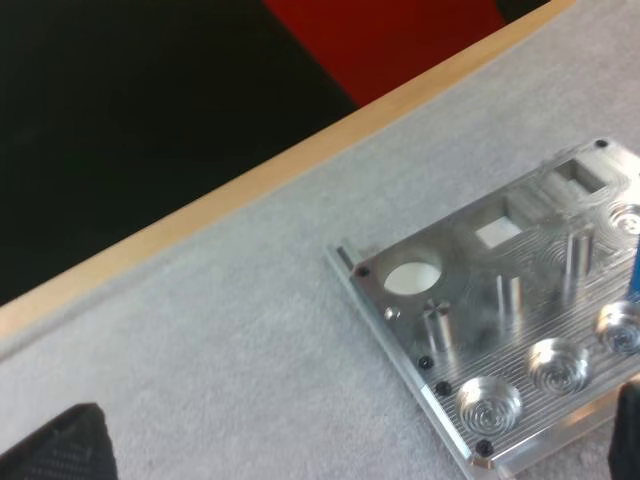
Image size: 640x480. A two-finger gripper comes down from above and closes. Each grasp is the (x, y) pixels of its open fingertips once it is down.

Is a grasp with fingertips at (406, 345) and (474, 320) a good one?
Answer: Yes

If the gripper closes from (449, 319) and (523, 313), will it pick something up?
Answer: No

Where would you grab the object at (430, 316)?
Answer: [[411, 336], [469, 328]]

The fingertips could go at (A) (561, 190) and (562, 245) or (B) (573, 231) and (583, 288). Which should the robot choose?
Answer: B

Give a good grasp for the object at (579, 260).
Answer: [[550, 261], [604, 259]]

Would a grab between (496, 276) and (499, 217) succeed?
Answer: No

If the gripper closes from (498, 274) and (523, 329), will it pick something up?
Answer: Yes

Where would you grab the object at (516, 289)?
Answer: [[508, 268], [511, 335]]

